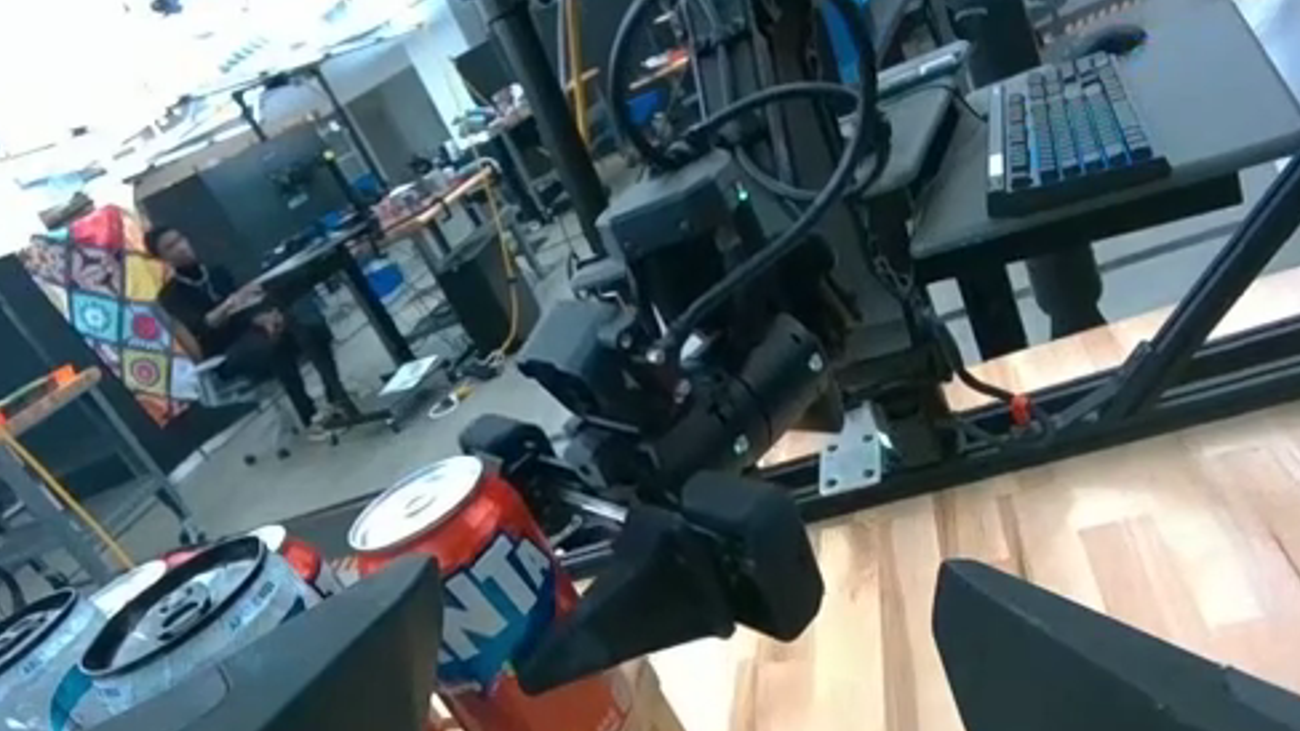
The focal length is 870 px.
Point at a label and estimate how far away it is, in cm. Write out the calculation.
Position in the image: (500, 593)
Edge pixels: (492, 685), (504, 536)
Size in the image = sqrt((504 - 492)**2 + (685 - 536)**2) = 149 px
Physical size ~ 5.2 cm
Depth = focal length * physical size / size in the image = 870 * 5.2 / 149 = 30.4 cm
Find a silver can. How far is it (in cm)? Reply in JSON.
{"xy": [233, 593], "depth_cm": 21.7}
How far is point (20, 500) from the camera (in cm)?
362.1
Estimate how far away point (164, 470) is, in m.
4.663
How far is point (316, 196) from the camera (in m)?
4.438
